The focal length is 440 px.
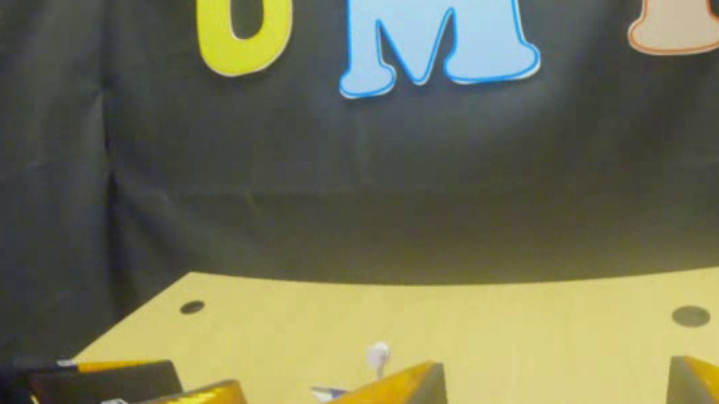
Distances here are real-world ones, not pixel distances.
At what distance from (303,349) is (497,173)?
16.60 inches

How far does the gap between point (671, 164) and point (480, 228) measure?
33.2 cm

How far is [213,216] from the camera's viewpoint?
3.166 ft

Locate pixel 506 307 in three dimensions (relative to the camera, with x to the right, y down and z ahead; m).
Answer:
(0.204, 0.176, 0.587)

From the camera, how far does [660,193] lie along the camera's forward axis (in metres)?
0.544

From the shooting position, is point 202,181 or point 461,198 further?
point 202,181

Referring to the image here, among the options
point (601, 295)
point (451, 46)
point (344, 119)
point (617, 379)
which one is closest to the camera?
point (617, 379)

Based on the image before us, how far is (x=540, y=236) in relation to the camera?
65.1cm

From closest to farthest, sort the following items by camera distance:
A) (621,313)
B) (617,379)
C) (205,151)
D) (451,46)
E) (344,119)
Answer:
(617,379), (621,313), (451,46), (344,119), (205,151)

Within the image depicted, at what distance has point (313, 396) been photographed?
0.474m

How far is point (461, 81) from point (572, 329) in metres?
0.445

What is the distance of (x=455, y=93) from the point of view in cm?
64.7

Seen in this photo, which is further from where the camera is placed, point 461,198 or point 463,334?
point 461,198

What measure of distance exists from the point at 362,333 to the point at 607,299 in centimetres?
36.0

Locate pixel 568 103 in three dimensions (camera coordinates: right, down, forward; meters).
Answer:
(0.300, -0.169, 0.567)

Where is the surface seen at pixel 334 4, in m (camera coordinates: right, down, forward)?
(-0.078, -0.392, 0.725)

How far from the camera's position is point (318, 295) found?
2.462 feet

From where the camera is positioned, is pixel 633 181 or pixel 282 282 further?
pixel 282 282

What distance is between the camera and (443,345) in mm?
531

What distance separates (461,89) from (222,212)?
602 mm

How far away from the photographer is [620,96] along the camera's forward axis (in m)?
0.531

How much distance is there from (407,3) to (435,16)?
61 millimetres

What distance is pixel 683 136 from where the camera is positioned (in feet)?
1.651
